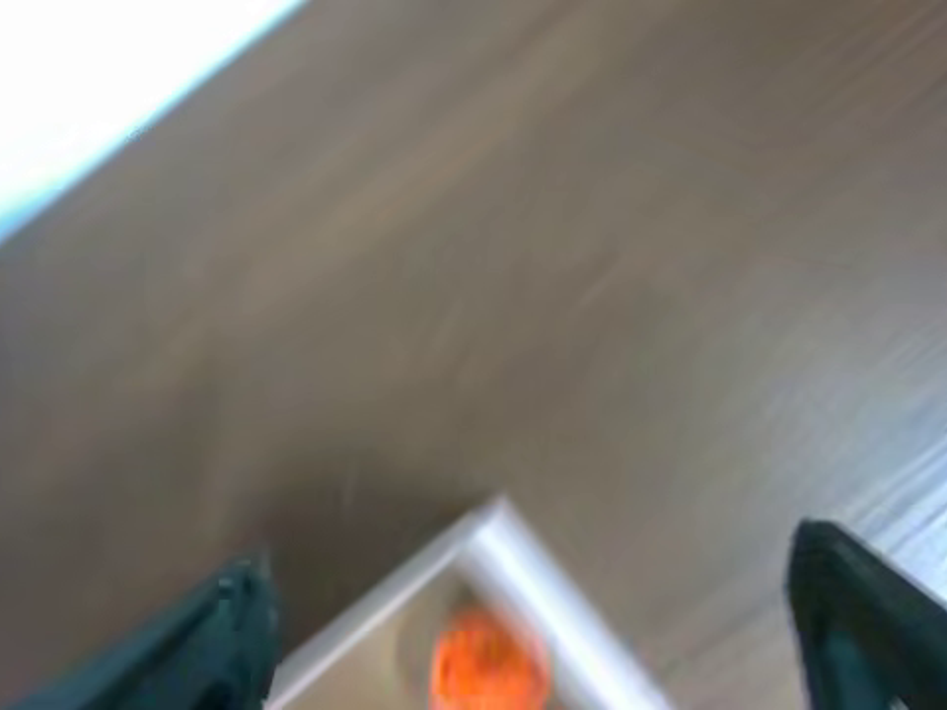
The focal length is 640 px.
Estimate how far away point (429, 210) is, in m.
0.337
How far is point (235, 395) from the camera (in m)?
0.334
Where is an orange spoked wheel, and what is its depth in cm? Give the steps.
Pixel: (492, 677)
Edge pixels: (435, 658), (545, 658)
Size in pixels = 545 − 435 = 110 px
Physical size ≈ 4.8 cm
Depth = focal length × physical size ÷ size in pixels = 640 × 4.8 ÷ 110 = 27.9 cm
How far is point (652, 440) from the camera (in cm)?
30.4
